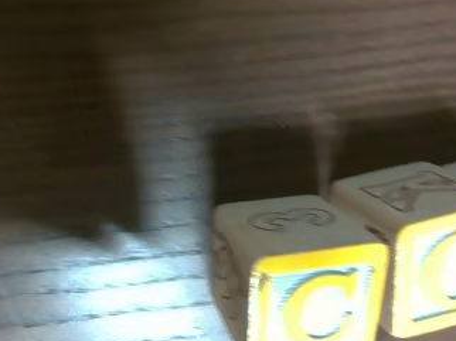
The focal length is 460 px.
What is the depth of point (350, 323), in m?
0.10
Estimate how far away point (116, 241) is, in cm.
11.8
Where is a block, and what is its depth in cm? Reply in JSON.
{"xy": [298, 259], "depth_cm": 9.5}
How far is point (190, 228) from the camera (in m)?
0.12
